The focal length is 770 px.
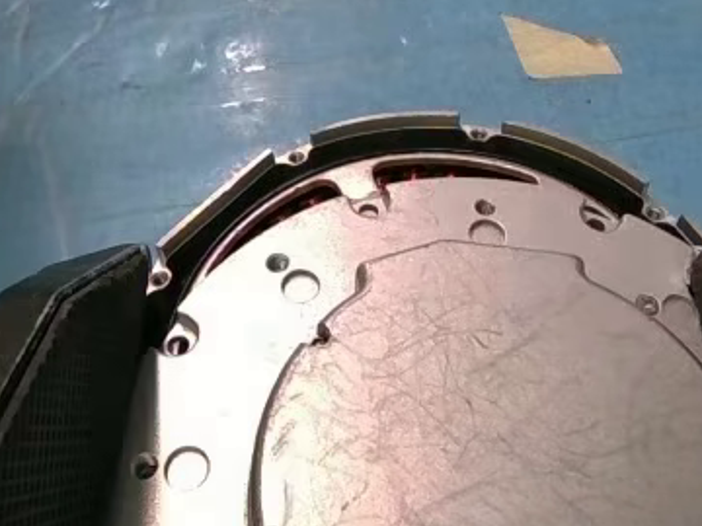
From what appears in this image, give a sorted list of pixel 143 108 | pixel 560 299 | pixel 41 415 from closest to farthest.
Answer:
pixel 41 415, pixel 560 299, pixel 143 108

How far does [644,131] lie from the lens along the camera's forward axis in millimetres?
177

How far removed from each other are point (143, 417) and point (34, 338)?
23mm

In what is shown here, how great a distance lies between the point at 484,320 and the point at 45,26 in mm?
181

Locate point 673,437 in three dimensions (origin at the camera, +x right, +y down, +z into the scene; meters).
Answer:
(0.033, 0.018, 0.082)

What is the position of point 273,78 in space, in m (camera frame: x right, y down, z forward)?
(-0.020, -0.047, 0.195)

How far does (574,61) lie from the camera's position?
7.62 inches

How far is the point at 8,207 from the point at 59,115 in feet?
0.102

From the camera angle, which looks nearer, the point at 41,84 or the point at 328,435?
the point at 328,435

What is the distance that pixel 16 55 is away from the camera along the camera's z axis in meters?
0.209

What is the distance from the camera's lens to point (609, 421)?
0.083 meters

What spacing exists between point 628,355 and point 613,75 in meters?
0.122

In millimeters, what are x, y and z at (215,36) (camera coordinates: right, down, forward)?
(-37, -62, 207)

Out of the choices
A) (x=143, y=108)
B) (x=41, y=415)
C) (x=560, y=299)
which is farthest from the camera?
(x=143, y=108)

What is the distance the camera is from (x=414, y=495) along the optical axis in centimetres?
7.8

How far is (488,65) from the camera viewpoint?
194 mm

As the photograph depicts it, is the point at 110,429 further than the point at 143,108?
No

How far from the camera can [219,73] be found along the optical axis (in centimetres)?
19.8

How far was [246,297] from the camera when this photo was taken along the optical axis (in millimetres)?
95

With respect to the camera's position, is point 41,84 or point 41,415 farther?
point 41,84

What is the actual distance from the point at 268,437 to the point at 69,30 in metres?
0.173

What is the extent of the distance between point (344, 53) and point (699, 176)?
91 mm

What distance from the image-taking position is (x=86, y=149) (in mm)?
183
